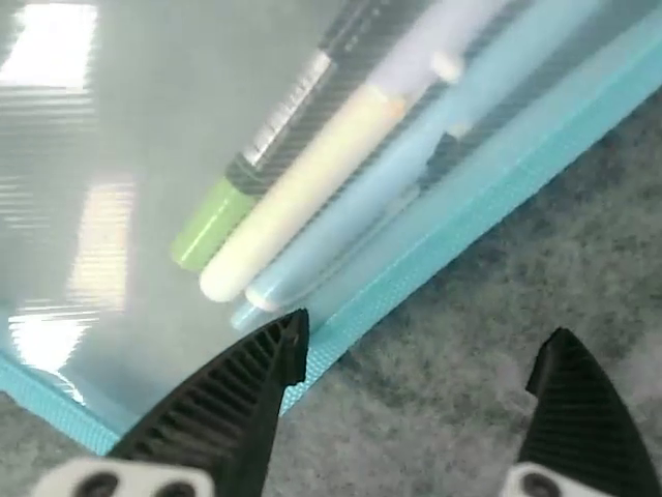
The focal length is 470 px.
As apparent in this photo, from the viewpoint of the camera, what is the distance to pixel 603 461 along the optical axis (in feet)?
0.26

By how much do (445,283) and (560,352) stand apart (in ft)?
0.10

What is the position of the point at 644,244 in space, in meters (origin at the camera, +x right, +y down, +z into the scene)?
(0.078, -0.001, 0.119)

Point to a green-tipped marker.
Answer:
(212, 233)

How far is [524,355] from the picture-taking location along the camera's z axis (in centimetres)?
12.9

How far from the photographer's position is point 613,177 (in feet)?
0.37

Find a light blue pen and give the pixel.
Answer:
[357, 212]

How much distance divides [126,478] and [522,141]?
108 millimetres

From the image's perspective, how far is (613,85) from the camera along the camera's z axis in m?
0.11

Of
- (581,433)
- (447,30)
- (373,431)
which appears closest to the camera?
(581,433)

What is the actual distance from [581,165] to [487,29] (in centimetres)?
3.9

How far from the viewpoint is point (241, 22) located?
112 mm

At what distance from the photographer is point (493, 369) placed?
131mm

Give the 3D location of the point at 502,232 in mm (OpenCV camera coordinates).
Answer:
(41, -4, 119)

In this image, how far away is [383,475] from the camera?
143 mm

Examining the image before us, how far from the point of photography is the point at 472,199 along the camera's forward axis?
11.8 cm

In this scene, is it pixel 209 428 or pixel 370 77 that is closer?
pixel 209 428

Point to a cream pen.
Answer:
(301,198)

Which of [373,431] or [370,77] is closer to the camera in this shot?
[370,77]

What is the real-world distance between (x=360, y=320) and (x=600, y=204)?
0.222 ft
